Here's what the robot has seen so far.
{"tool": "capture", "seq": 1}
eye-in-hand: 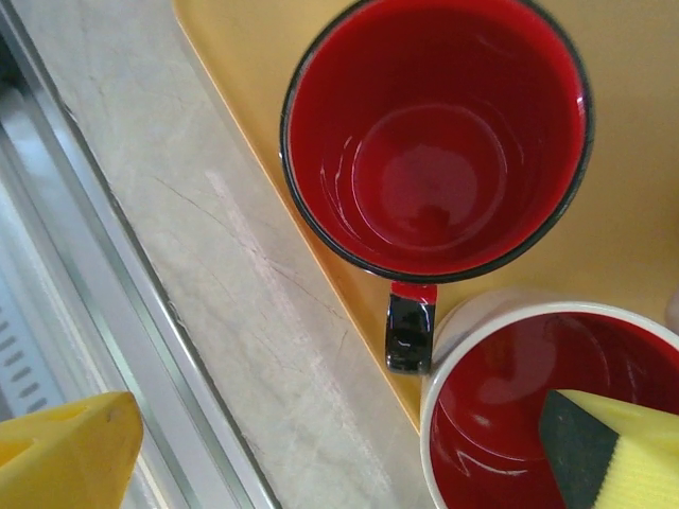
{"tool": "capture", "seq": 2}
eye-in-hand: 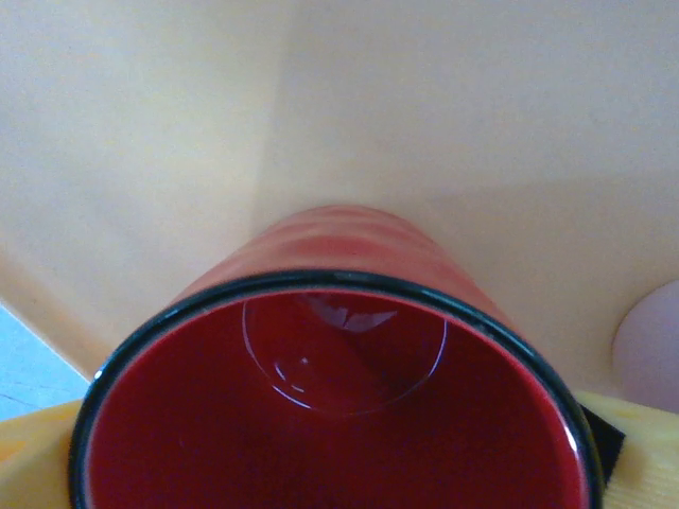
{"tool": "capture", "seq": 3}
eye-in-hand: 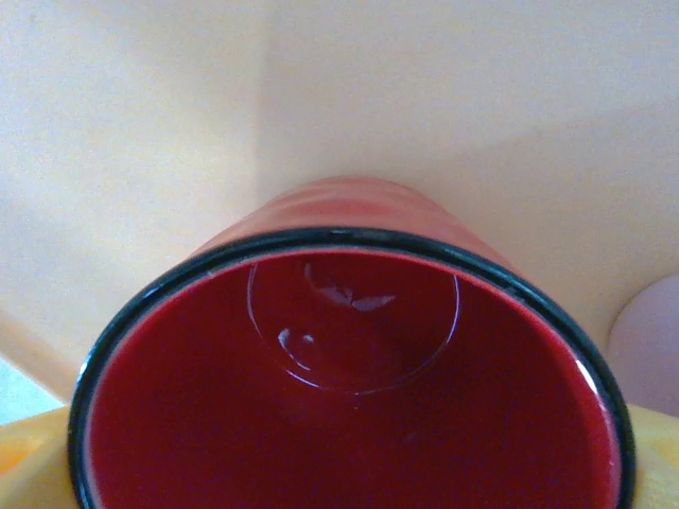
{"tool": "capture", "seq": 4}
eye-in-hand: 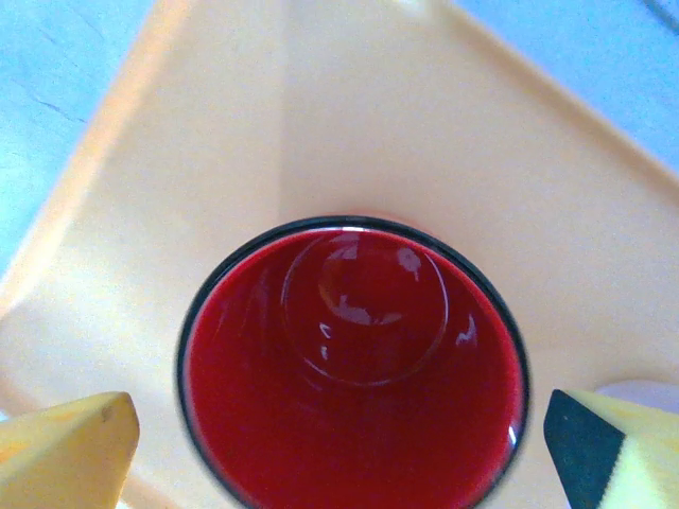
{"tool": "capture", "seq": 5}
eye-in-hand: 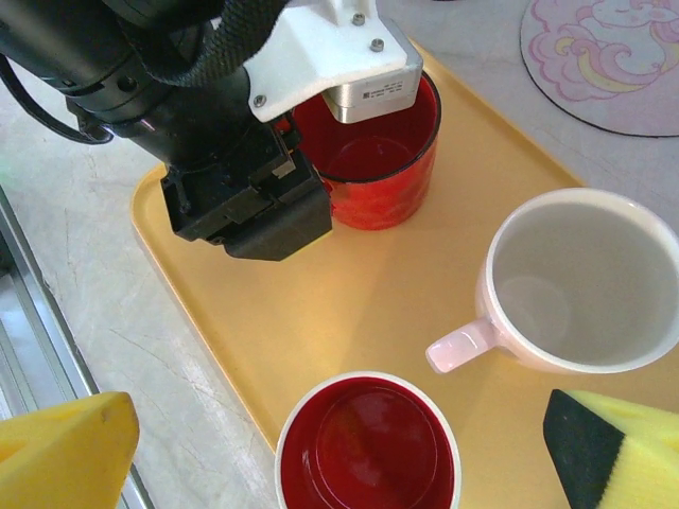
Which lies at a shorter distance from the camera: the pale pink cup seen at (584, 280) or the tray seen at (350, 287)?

pale pink cup

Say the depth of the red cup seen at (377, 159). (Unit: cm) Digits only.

31

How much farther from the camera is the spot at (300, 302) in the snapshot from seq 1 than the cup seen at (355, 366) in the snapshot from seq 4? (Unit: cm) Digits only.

4

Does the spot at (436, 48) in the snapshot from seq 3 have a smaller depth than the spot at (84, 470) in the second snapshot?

no

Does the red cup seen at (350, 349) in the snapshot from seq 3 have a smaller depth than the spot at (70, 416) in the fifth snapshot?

no

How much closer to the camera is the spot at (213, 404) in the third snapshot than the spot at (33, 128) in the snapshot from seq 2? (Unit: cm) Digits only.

3

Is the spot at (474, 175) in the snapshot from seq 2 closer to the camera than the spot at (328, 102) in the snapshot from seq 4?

yes

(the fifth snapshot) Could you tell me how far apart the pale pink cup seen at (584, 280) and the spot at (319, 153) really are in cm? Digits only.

19

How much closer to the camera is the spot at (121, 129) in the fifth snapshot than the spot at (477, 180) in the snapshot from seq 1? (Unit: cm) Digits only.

3

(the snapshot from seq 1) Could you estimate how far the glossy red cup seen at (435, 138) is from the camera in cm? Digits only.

19

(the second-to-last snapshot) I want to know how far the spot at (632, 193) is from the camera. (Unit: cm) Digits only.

16

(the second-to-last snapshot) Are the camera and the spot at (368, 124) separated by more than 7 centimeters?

yes

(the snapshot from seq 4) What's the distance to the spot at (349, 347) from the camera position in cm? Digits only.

18

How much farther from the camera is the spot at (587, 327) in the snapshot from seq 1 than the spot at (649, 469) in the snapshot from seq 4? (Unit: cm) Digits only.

12

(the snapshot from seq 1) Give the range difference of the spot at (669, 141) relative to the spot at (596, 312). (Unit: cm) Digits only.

6

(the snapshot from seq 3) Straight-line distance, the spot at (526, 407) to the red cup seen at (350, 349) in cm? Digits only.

6

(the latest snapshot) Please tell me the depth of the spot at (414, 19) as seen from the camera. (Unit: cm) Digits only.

36

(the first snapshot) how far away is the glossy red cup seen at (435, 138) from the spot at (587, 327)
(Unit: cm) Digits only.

11

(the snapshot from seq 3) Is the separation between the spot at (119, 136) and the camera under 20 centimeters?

yes

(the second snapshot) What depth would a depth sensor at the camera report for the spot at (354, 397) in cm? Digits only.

13

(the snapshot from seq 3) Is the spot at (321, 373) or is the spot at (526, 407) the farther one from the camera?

spot at (321, 373)

